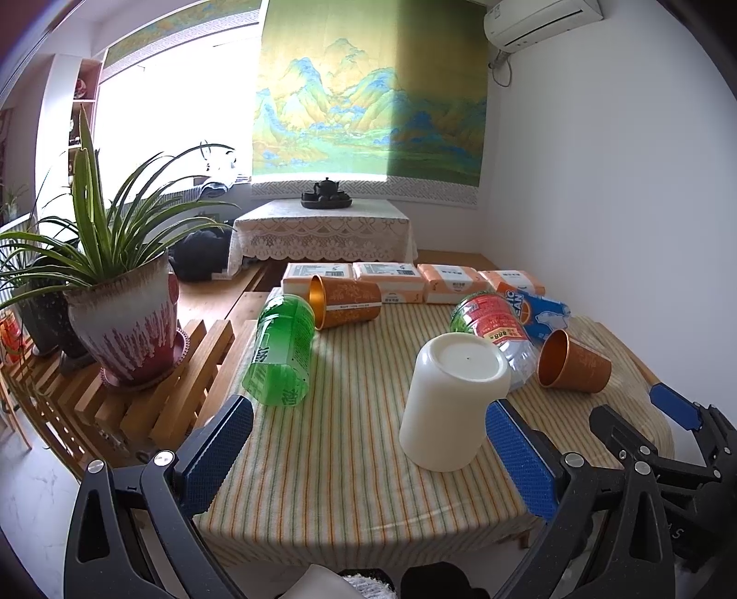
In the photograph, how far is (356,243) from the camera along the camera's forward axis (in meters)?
1.11

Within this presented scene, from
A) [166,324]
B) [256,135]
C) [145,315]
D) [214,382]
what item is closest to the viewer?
[145,315]

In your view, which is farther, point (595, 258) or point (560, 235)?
point (560, 235)

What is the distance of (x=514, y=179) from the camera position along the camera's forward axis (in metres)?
1.40

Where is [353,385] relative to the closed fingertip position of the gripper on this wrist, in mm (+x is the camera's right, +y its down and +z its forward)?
(-18, 41, 166)

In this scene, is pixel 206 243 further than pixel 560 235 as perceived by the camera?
Yes

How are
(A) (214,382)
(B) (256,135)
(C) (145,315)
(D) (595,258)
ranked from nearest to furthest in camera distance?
(C) (145,315), (A) (214,382), (D) (595,258), (B) (256,135)

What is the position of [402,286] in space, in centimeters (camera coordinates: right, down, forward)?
(5.1, -4.5, 45.6)

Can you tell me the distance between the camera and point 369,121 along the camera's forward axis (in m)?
1.44

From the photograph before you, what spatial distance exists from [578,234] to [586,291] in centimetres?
25.1

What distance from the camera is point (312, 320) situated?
1.061 ft

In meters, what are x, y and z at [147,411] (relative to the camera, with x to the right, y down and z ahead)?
(-0.262, 0.114, 0.242)

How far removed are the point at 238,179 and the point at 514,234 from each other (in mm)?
1761

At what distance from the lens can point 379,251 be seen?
1.13 m

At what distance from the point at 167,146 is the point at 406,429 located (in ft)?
8.05

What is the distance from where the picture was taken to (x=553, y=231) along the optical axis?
1.12 m

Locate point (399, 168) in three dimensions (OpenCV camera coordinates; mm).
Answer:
(177, -910, 1605)

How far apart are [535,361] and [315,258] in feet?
3.26

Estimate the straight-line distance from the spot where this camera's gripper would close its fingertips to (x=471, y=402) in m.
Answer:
0.08

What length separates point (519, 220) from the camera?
1.41 m

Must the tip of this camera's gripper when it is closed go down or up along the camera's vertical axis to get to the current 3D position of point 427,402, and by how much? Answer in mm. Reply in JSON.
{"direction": "down", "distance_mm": 25}

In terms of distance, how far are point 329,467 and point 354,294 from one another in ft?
0.73

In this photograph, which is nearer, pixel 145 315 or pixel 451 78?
pixel 145 315

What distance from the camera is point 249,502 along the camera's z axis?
0.547ft

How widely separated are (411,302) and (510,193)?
145.7 cm

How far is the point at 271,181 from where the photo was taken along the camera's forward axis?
5.094 feet

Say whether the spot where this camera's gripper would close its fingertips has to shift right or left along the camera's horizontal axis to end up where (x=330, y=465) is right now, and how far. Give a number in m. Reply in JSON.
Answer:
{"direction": "left", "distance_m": 0.033}
